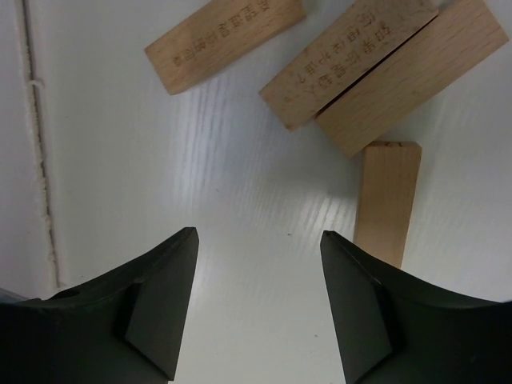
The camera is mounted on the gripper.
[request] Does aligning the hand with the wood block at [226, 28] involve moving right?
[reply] Nope
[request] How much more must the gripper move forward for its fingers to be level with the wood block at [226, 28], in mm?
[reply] ~64 mm
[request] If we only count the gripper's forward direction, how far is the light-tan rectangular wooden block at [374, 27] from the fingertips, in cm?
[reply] ~4.9 cm
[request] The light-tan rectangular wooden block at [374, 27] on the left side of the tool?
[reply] Nope
